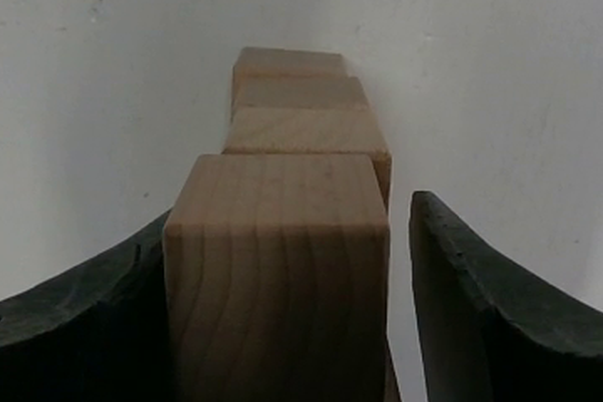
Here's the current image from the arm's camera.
Measure how far the top block at [277, 283] is from the gripper's fingertips. Reply in plain English.
Answer: Distance is 6.3 centimeters.
